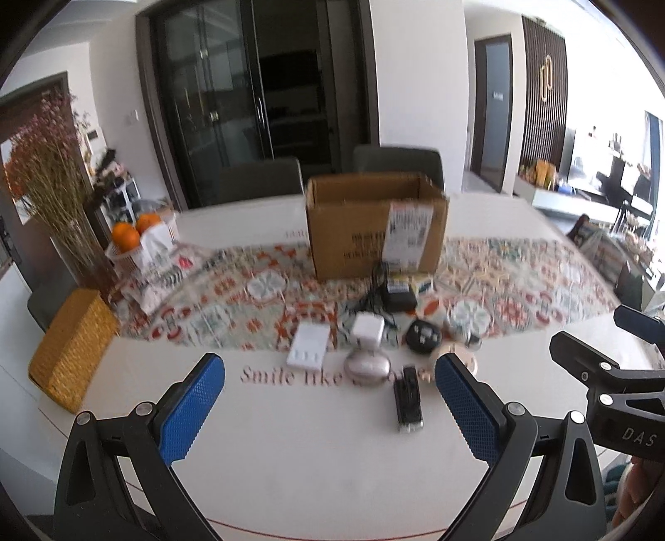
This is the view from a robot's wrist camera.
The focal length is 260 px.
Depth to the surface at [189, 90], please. approximately 120 cm
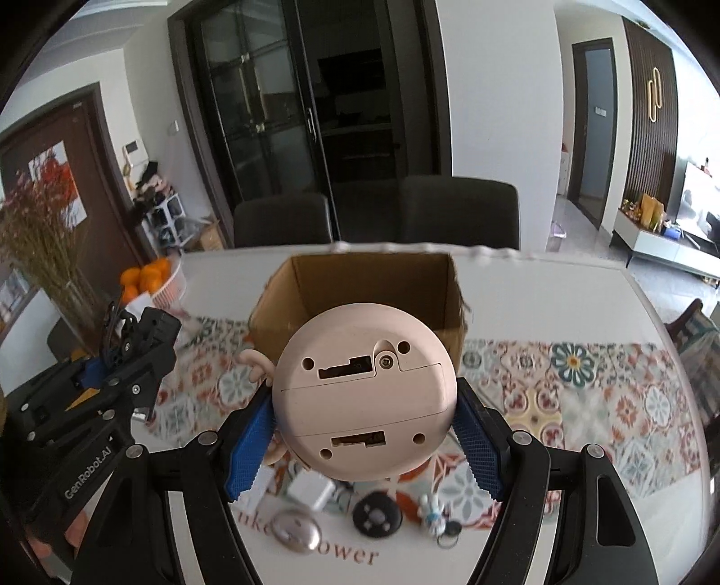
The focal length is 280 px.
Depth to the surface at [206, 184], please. approximately 155 cm
